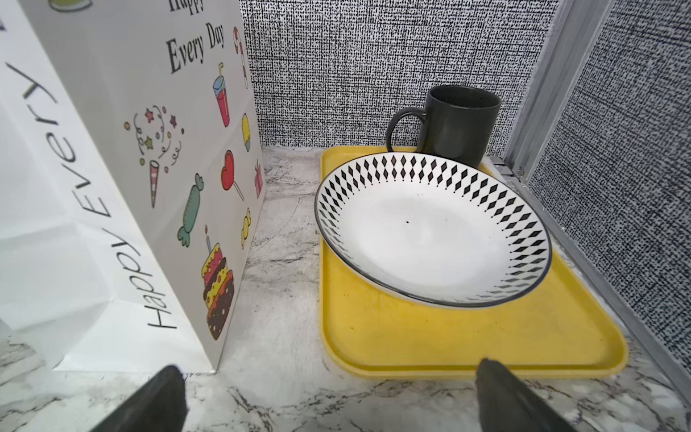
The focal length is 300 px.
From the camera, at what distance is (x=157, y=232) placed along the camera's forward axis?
132 mm

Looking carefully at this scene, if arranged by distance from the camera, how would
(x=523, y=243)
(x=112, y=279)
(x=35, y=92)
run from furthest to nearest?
(x=523, y=243), (x=112, y=279), (x=35, y=92)

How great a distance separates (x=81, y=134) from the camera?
95 mm

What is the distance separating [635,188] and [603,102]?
0.106 metres

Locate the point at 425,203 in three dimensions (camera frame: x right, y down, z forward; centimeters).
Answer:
(8.9, -1.4, 34.4)

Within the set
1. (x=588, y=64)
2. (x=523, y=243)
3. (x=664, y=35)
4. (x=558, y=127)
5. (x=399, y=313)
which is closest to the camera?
(x=399, y=313)

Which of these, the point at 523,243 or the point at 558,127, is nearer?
the point at 523,243

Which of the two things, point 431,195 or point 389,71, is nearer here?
point 431,195

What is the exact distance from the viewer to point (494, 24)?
369 mm

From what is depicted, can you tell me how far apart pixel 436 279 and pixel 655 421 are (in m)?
0.145

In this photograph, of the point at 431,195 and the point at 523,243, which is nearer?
the point at 523,243

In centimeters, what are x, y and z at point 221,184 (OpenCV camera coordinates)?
(-8.8, -2.1, 20.8)

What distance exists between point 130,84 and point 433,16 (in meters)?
0.362

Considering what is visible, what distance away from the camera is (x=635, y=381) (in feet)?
0.690

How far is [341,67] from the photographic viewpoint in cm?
39.6

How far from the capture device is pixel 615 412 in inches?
7.63

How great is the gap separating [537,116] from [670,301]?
0.242 meters

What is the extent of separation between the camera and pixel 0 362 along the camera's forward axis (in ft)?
0.632

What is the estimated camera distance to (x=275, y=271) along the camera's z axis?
266mm

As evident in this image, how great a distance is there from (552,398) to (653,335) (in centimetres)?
19.0

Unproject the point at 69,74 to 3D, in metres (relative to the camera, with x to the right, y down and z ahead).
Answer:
(-0.085, -0.040, 0.087)

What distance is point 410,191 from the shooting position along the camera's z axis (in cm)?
35.7

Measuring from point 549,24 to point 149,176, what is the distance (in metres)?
0.450
